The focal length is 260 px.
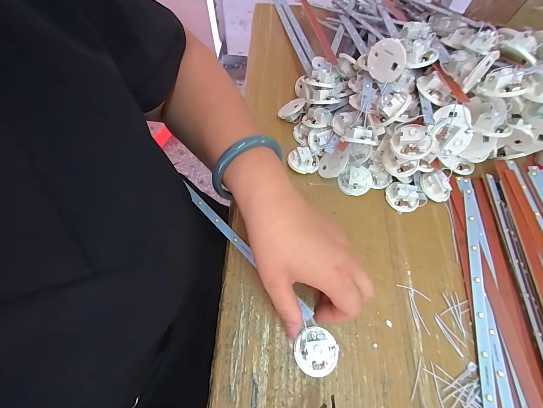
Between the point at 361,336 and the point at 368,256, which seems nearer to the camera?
the point at 361,336

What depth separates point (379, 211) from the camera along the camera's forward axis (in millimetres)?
299

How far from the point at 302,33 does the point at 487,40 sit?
25.6 centimetres

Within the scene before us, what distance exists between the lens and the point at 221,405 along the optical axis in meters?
0.220

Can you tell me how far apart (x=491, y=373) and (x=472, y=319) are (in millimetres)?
44

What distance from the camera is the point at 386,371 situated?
23.3cm

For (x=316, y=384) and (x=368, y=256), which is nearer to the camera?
(x=316, y=384)

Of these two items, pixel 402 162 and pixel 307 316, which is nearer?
pixel 307 316

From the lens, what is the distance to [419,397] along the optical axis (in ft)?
0.741

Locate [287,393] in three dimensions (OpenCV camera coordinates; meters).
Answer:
(0.014, 0.162, 0.225)

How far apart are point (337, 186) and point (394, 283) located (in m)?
0.120

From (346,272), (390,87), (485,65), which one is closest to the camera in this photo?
(346,272)

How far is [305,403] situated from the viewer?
22.3cm

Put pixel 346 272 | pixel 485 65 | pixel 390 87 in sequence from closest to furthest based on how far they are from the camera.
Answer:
pixel 346 272 < pixel 485 65 < pixel 390 87

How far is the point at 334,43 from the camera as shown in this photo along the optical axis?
36.2cm

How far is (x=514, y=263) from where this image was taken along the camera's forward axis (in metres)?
0.264

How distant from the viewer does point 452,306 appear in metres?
0.259

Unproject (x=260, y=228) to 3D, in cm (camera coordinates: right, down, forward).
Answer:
(-0.9, 1.9, 20.2)

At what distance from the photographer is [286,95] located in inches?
14.49

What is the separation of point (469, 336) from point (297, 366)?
16.7cm

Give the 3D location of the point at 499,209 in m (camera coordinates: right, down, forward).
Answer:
(0.252, 0.006, 0.290)

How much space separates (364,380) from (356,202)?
6.82 inches

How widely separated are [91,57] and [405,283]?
0.314 m
